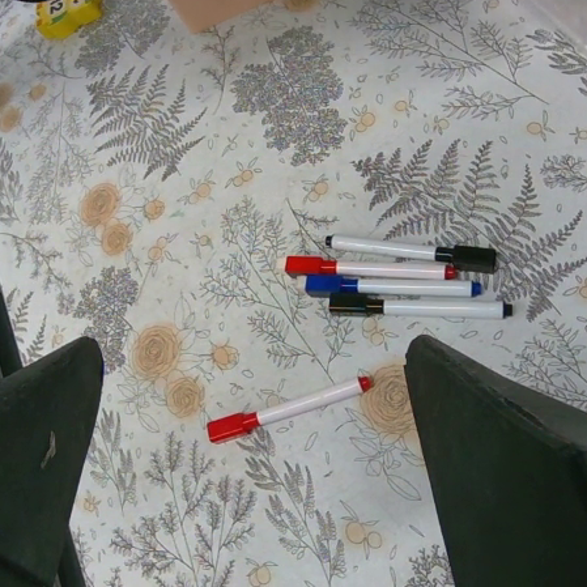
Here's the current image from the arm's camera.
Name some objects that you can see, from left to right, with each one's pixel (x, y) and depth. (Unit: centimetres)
red marker: [237, 425], 35.1 cm
red marker: [293, 266], 36.8 cm
blue marker: [313, 285], 36.0 cm
black marker: [347, 303], 34.8 cm
black marker: [462, 258], 33.1 cm

